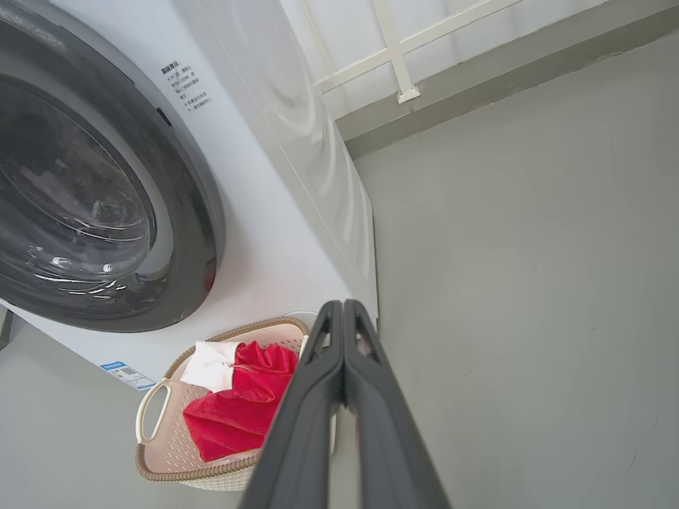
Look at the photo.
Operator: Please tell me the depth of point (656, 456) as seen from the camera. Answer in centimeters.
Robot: 35.0 centimeters or so.
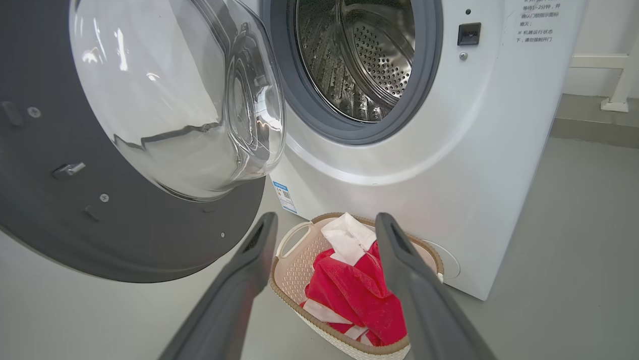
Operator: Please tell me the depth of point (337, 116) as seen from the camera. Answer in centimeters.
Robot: 51.2 centimeters or so.
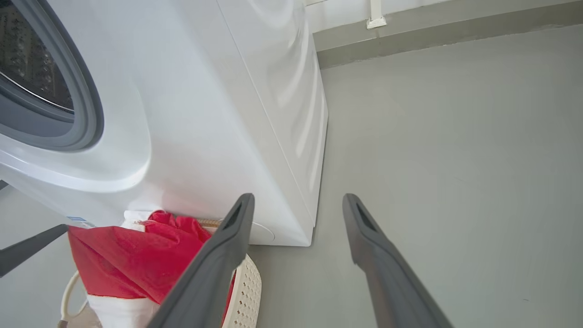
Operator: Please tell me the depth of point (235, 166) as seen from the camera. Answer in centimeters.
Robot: 25.4 centimeters or so.
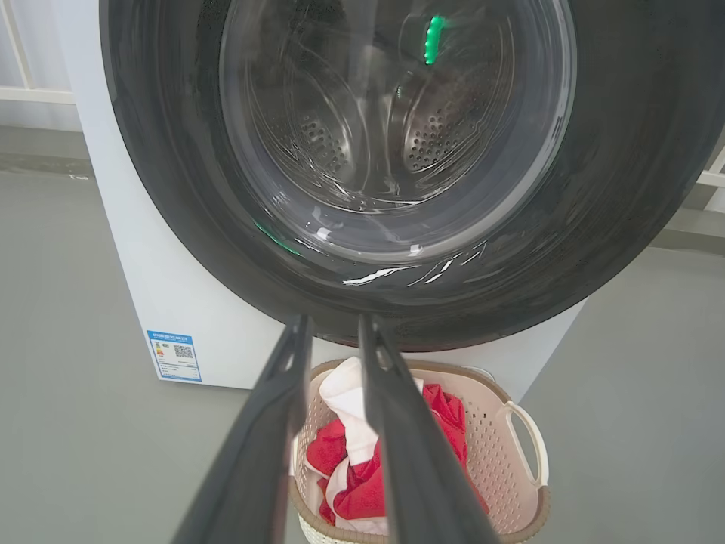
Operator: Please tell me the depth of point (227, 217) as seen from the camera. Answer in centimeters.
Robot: 37.1 centimeters or so.
